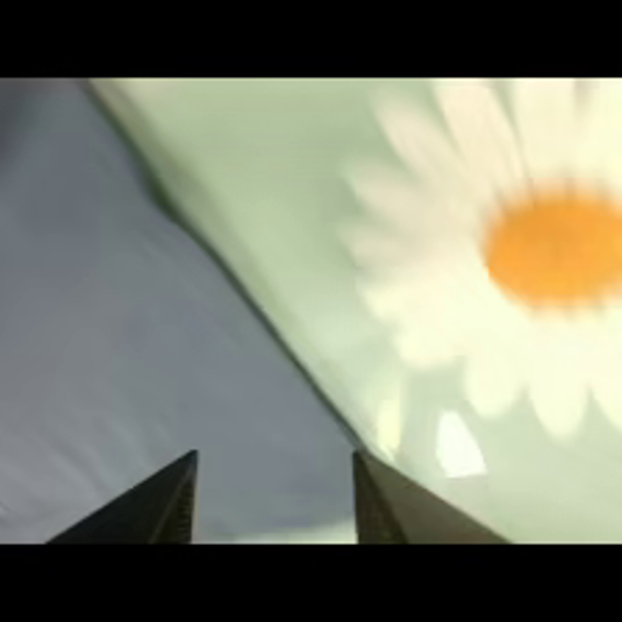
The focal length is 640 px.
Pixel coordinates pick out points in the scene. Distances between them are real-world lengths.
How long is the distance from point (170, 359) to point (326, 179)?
12.1cm

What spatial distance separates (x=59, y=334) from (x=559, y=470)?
0.232 meters

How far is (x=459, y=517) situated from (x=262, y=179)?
0.400 feet

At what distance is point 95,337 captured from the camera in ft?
0.995

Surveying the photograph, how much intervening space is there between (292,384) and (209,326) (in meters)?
0.041

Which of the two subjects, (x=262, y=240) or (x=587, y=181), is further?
(x=262, y=240)

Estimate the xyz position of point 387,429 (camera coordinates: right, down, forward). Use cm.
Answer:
(4.5, 3.2, 24.3)

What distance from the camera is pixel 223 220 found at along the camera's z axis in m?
0.225

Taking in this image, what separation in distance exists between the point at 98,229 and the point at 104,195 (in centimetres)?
1.7

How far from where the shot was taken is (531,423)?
0.682 feet

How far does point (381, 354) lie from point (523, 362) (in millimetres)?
47

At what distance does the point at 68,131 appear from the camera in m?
0.242

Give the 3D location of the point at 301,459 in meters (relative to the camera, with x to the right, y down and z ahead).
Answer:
(0.014, 0.050, 0.280)

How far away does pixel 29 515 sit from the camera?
1.569 feet

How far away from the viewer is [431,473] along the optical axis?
24.6cm

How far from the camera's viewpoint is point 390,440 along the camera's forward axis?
0.246 m

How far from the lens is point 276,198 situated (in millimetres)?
209

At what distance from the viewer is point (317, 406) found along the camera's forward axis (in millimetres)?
255

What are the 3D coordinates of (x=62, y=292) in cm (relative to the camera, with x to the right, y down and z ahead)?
(-9.7, -2.5, 29.8)

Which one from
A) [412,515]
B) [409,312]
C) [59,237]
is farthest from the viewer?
[59,237]

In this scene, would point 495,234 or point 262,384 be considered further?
point 262,384

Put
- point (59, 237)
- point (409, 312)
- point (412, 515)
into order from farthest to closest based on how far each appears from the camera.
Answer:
point (59, 237) > point (409, 312) > point (412, 515)
